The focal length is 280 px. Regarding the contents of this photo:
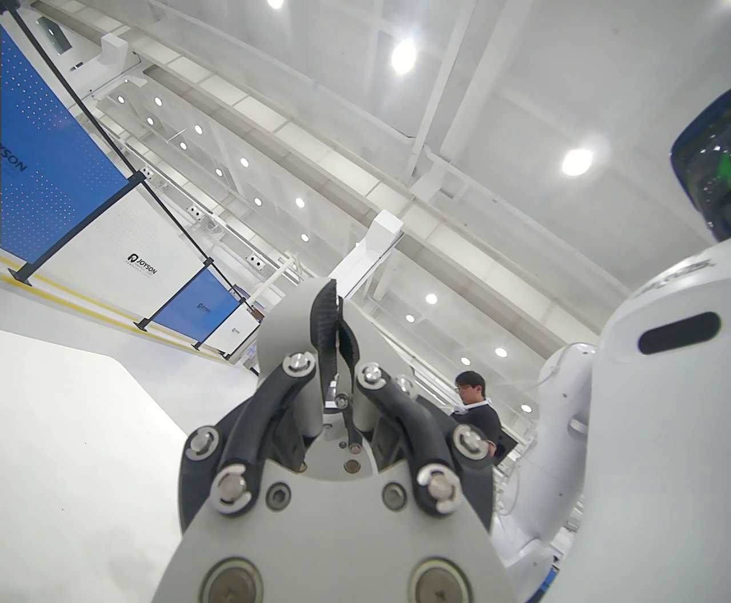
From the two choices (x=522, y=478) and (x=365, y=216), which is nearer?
(x=522, y=478)

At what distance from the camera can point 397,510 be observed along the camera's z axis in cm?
6.3

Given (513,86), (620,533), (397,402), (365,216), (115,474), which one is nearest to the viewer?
(397,402)

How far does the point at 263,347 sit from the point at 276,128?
21.823ft

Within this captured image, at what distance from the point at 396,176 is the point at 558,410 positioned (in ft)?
17.829

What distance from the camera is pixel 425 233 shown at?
4.848 m

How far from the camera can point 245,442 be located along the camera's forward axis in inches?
2.89

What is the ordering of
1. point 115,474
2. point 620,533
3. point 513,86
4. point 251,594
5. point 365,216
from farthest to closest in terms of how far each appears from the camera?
point 365,216, point 513,86, point 115,474, point 620,533, point 251,594

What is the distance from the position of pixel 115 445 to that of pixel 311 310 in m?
0.471

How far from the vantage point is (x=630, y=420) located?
9.44 inches

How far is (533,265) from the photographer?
4605 millimetres

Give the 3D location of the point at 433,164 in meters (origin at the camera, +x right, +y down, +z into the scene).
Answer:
(1.435, -2.296, 4.388)

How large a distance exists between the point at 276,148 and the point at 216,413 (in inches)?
203.39

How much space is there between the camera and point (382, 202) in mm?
4973

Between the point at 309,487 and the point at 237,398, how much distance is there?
403.3 centimetres

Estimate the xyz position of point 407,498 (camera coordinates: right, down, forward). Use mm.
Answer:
(15, 47, 65)

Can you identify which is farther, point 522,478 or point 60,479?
point 522,478

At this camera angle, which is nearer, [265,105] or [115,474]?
[115,474]

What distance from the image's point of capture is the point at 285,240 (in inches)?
275.58

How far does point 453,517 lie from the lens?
0.061 meters

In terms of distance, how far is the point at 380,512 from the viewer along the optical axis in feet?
0.206

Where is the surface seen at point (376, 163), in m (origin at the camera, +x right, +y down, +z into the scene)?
(0.598, -2.808, 5.351)

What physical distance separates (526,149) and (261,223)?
578.5 centimetres
